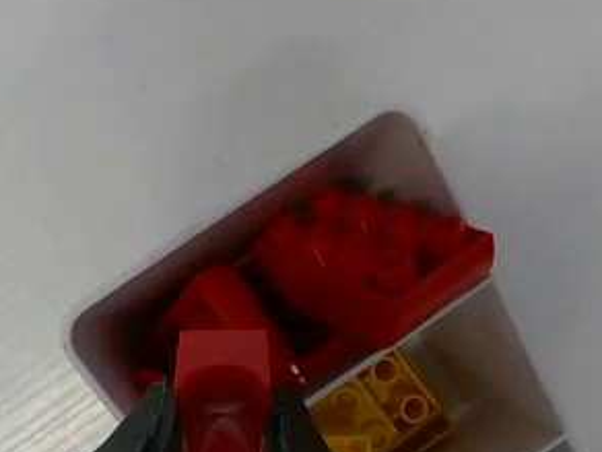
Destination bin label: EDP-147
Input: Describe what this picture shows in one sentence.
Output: A container with compartments holding red and yellow toy bricks sits on a pale surface, with a red block in the foreground near the dark gripper.
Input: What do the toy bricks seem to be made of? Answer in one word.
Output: Plastic
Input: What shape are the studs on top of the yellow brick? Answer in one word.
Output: Round
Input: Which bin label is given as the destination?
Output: The destination bin label is EDP-147.
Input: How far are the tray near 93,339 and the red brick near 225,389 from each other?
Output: 60mm
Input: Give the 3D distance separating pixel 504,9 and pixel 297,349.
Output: 185mm
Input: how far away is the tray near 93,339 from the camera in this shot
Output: 187mm
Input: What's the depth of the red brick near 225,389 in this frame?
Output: 139mm
